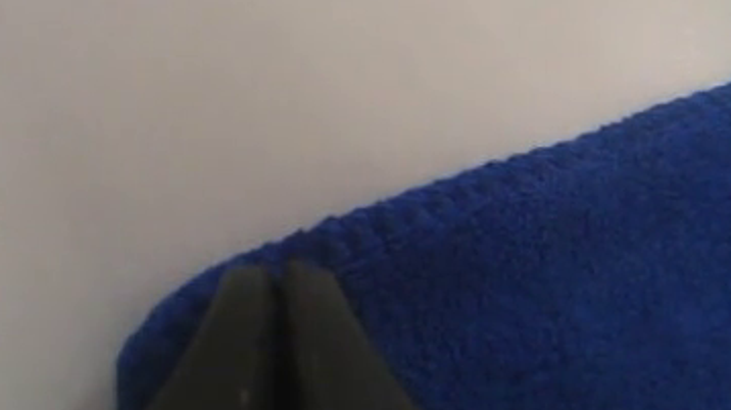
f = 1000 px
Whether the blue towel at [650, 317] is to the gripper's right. yep
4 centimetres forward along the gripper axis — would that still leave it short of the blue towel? nope
